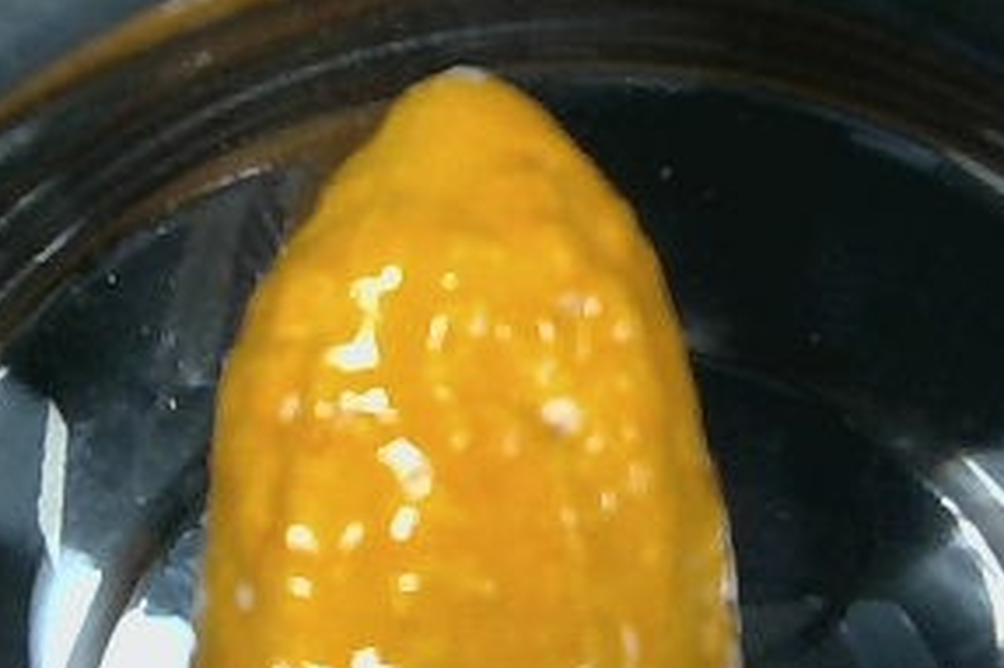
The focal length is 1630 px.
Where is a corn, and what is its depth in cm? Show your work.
Location: (470, 620)
Endpoints: (203, 605), (727, 584)
Span in pixels = sqrt((727 - 203)**2 + (605 - 584)**2) = 524 px
Real span ~ 4.0 cm
Distance from the camera = focal length * real span / span in pixels = 1630 * 4.0 / 524 = 12.4 cm
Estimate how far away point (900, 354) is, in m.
0.210
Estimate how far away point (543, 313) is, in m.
0.122
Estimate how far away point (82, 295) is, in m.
0.192
